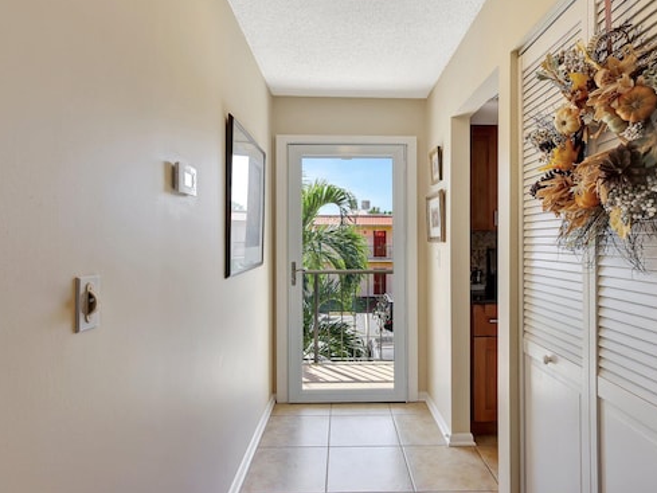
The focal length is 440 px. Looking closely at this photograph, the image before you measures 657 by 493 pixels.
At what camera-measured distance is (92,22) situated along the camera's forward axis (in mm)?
932

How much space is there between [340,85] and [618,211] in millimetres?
2576

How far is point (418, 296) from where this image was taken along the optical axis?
3421mm

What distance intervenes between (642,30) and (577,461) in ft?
3.98

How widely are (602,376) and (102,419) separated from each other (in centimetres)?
127

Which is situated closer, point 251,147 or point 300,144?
point 251,147

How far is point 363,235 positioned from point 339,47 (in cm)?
142

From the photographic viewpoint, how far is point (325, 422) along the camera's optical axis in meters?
3.07

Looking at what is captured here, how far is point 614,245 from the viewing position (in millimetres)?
1083

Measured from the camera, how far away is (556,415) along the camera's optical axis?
4.76 feet

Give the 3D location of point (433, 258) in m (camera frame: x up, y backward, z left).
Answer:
(-0.09, -3.19, -0.78)

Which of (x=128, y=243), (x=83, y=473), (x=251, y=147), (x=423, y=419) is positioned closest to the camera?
(x=83, y=473)

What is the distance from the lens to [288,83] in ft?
10.4

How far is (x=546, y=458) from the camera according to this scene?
1.53 m

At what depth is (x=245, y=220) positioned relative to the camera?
7.89 feet

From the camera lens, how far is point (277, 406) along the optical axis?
133 inches

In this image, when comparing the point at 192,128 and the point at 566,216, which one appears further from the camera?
the point at 192,128

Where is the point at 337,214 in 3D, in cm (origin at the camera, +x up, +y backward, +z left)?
(25, -340, -8)

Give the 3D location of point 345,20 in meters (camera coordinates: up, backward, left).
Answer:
(1.18, -2.24, -0.09)

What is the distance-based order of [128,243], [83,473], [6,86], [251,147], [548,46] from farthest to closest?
[251,147] > [548,46] > [128,243] > [83,473] > [6,86]

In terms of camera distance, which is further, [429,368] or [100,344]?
[429,368]

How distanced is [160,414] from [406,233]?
7.92ft

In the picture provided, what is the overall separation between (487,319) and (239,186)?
1767 millimetres
